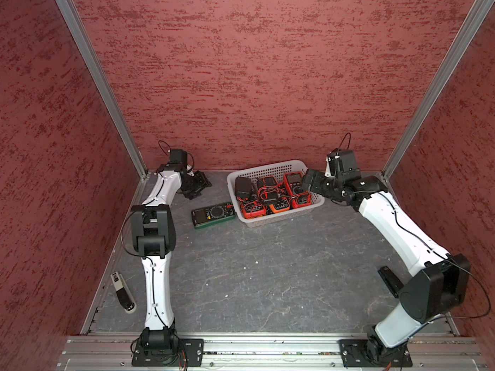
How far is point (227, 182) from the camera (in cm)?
105.4
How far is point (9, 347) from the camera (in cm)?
59.0
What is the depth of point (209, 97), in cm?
96.8
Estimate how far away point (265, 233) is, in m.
1.020
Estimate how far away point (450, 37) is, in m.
0.820
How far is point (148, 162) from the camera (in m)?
1.232
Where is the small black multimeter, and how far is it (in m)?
(268, 188), 0.969 m
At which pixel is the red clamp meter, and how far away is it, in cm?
(300, 196), 101.5 cm
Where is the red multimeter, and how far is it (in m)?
(252, 208), 0.981 m
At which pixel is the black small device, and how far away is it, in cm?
(242, 186), 106.1 cm
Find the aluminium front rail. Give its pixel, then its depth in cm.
(219, 351), 77.0 cm
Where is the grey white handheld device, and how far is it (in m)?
(128, 303), 0.808 m
